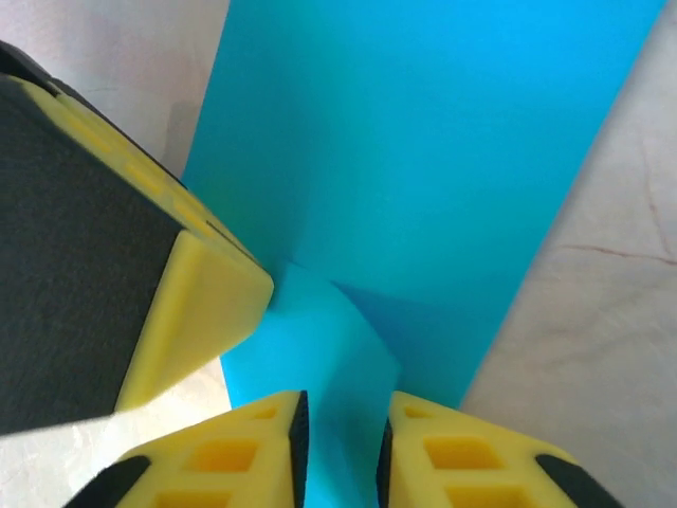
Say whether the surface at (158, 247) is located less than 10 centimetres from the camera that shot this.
yes

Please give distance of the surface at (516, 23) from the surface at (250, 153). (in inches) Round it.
Roughly 3 inches in a straight line.

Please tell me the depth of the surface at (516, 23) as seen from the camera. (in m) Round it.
Roughly 0.08 metres from the viewpoint.

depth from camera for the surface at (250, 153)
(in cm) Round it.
Depth: 11 centimetres.

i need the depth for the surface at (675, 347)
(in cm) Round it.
Estimated at 7 centimetres.

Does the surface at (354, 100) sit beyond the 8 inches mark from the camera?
no

